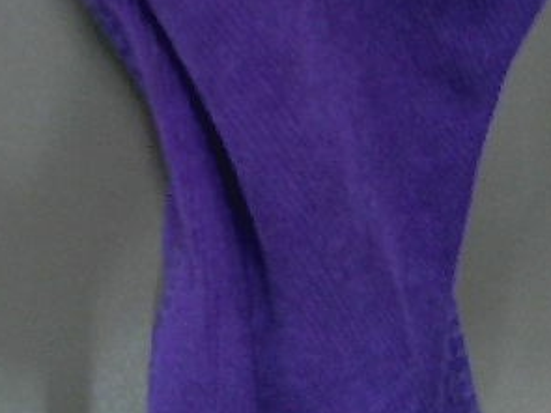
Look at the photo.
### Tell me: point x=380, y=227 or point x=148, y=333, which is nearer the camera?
point x=380, y=227

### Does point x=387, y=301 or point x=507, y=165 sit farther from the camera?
point x=507, y=165

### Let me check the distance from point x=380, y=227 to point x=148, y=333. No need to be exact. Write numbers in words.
five centimetres

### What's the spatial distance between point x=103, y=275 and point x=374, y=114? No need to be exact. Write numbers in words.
six centimetres

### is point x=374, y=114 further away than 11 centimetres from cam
yes

